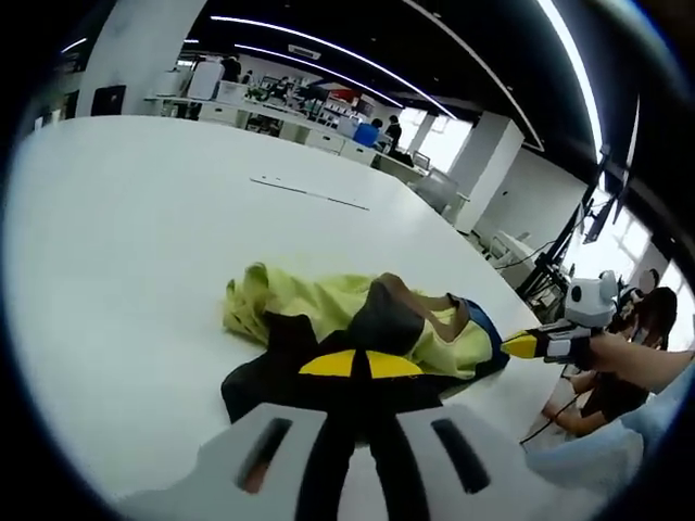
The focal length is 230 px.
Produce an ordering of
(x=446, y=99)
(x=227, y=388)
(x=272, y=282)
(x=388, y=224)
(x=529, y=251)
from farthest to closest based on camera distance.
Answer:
1. (x=446, y=99)
2. (x=529, y=251)
3. (x=388, y=224)
4. (x=272, y=282)
5. (x=227, y=388)

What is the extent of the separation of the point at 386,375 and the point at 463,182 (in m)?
4.577

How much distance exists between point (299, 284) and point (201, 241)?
0.150 meters

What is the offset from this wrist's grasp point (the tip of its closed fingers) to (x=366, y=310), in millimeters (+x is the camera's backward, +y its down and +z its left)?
(-14, -16, -7)

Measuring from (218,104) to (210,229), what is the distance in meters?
2.078

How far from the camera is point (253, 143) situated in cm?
66.1

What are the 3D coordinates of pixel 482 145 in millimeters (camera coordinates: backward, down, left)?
(-3564, -2079, -2372)

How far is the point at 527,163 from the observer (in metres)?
3.753

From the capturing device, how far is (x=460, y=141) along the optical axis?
4.676 metres

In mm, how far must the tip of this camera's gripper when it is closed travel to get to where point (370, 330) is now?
12

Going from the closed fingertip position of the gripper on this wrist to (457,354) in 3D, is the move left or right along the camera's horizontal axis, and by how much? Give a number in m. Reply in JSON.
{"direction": "right", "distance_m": 0.102}

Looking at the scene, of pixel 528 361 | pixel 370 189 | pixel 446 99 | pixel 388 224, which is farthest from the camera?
pixel 446 99

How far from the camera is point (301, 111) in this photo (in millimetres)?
4780

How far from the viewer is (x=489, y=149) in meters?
3.439

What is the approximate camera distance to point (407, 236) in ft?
1.730

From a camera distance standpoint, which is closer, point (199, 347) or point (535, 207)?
point (199, 347)

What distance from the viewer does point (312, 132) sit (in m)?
2.042

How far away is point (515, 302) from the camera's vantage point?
512mm

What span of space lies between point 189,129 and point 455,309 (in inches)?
36.45

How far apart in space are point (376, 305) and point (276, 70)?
23.519ft

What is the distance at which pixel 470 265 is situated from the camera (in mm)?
569

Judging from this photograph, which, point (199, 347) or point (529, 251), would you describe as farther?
point (529, 251)

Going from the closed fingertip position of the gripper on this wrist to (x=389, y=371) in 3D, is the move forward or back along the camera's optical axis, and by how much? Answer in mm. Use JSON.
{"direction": "back", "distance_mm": 31}

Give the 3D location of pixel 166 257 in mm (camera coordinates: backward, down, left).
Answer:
(-179, 3, 204)

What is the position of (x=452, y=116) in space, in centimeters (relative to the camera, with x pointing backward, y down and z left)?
(-478.6, -356.6, -241.8)

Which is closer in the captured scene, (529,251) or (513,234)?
(529,251)

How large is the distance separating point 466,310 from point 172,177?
1.673ft
